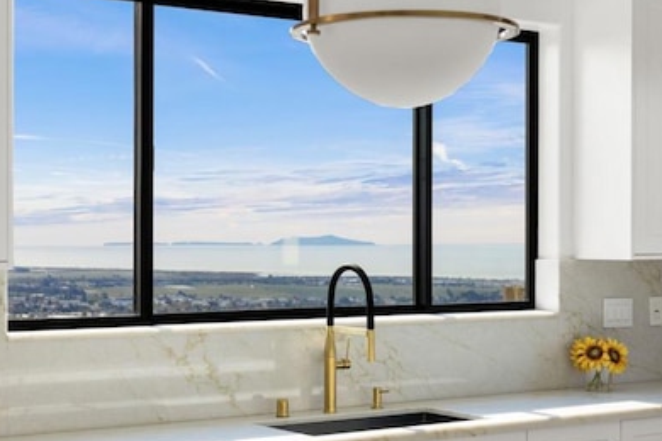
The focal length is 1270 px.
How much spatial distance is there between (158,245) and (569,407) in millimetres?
1403

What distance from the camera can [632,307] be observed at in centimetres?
482

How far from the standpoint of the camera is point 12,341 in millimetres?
3548

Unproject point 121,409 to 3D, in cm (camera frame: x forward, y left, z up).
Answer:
(370, 61, -55)

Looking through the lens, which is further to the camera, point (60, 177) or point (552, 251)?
point (552, 251)

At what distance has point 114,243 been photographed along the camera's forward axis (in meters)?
3.88

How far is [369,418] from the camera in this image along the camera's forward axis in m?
4.01

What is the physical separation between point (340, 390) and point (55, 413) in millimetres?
946

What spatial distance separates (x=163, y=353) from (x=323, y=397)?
577 mm

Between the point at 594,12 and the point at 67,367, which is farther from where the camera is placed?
the point at 594,12

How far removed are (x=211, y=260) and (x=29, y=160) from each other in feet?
2.14

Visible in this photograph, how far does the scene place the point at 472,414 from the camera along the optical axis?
3.93m

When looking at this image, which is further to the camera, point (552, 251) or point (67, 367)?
point (552, 251)

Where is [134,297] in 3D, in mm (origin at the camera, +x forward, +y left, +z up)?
(3894, 599, -236)

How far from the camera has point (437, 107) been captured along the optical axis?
4545mm

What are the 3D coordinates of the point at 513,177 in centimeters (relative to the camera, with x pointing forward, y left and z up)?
(474, -68, 16)

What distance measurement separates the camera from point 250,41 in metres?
4.17

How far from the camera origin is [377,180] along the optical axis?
442 cm

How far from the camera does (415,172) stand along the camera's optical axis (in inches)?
177

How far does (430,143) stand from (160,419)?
4.69ft

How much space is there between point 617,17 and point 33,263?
2.18m
